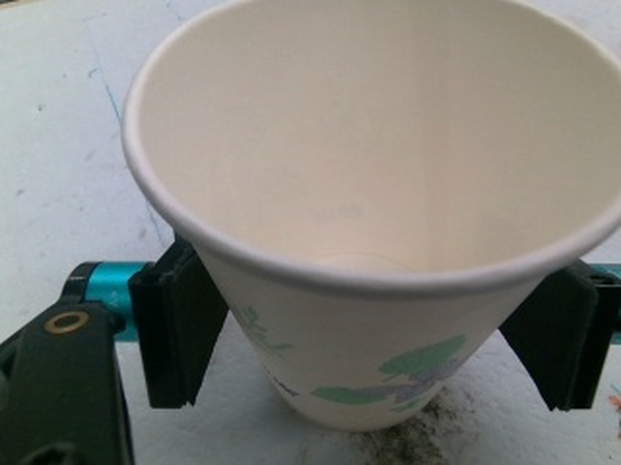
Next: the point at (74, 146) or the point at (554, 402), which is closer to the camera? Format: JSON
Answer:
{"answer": "point at (554, 402)"}
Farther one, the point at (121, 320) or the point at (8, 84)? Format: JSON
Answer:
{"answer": "point at (8, 84)"}
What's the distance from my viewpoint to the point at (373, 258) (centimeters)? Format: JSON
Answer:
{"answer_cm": 11}
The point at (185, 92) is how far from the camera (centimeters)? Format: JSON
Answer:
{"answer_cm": 6}
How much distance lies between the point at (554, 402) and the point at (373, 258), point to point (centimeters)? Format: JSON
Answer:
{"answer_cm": 5}
